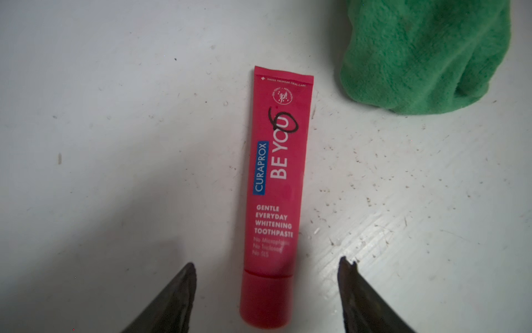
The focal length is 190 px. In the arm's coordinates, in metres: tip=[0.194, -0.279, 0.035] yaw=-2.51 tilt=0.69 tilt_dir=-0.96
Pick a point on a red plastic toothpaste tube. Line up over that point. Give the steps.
Red plastic toothpaste tube: pixel (276, 187)
Spot straight below the gripper: (264, 262)
Gap right in the picture ~ 0.008 m
Gap up in the picture ~ 0.039 m
Picture right, in the arm's axes = (cos(yaw), sin(yaw)) = (cos(-2.51), sin(-2.51)) = (-0.807, -0.590)
Picture up, in the arm's axes = (-sin(yaw), cos(yaw)) = (0.590, -0.807)
Move = gap right * picture right + gap up * picture up = 0.008 * (-0.807, -0.590) + 0.039 * (0.590, -0.807) = (0.017, -0.036) m
New position = tip + move = (0.194, -0.279) + (0.017, -0.036) = (0.211, -0.315) m
Length of the move = sqrt(0.017**2 + (-0.036)**2) = 0.040 m
Lined up before the move (within 0.02 m)? 0.040 >= 0.02, so no
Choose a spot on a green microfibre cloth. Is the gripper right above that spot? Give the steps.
Green microfibre cloth: pixel (426, 55)
Spot straight below the gripper: (264, 262)
Gap right in the picture ~ 0.085 m
Gap up in the picture ~ 0.100 m
Picture right, in the arm's axes = (cos(yaw), sin(yaw)) = (cos(-2.51), sin(-2.51)) = (-0.807, -0.590)
Picture up, in the arm's axes = (-sin(yaw), cos(yaw)) = (0.590, -0.807)
Move = gap right * picture right + gap up * picture up = 0.085 * (-0.807, -0.590) + 0.100 * (0.590, -0.807) = (-0.010, -0.131) m
New position = tip + move = (0.194, -0.279) + (-0.010, -0.131) = (0.184, -0.410) m
Length of the move = sqrt((-0.010)**2 + (-0.131)**2) = 0.131 m
Lined up (within 0.02 m)? 0.131 >= 0.02, so no
